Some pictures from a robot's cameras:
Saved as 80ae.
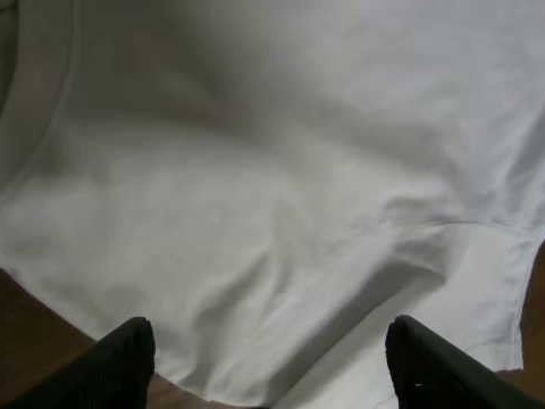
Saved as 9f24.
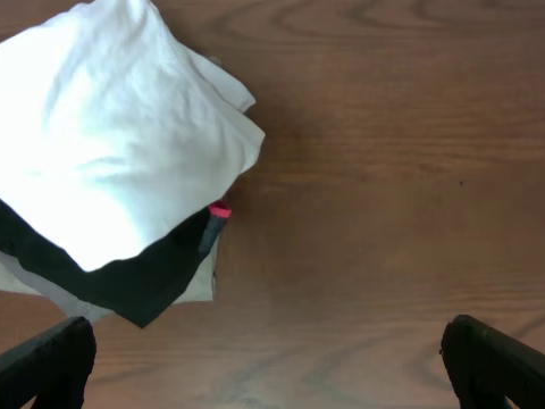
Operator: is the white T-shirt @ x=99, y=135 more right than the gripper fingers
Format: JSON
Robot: {"estimate": false}
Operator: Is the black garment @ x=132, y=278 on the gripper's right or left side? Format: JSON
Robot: {"estimate": "left"}
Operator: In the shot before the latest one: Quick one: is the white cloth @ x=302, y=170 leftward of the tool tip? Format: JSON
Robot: {"estimate": false}
